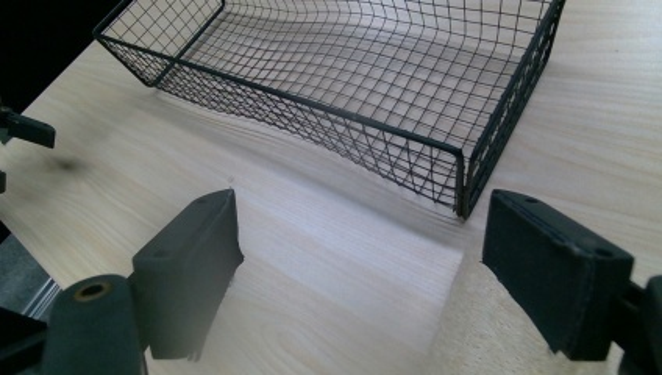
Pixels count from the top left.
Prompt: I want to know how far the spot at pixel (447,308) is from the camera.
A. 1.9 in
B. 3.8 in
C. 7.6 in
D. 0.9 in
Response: C.

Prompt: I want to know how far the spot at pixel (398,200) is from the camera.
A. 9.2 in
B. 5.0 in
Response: A.

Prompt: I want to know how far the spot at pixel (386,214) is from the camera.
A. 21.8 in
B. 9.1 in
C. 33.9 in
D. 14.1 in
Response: B.

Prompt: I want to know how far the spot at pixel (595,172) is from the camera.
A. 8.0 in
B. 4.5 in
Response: A.

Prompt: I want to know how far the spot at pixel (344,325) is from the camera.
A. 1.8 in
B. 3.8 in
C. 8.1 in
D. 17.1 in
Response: C.

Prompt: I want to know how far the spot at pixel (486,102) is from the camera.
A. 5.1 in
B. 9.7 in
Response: B.

